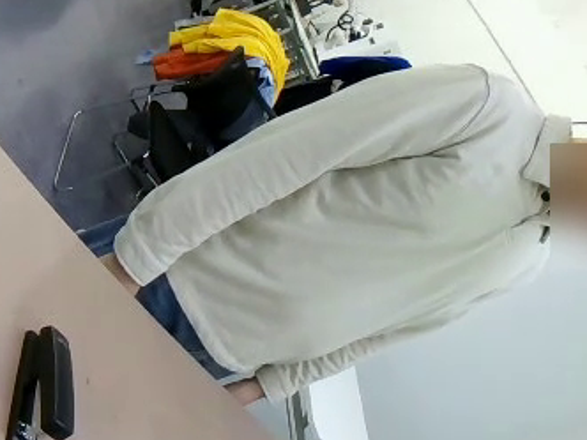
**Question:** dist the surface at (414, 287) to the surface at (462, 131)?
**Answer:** 0.25 m

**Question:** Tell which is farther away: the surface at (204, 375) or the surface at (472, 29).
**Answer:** the surface at (472, 29)

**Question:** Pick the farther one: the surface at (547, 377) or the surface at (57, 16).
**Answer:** the surface at (547, 377)

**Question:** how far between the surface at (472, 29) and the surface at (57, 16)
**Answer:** 2.41 m

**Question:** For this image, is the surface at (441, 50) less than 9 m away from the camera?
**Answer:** yes

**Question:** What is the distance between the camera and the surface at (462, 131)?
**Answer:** 0.85 m

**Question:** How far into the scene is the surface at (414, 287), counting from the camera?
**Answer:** 0.95 m

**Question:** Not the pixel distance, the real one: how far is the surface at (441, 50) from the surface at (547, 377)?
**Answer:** 2.01 m

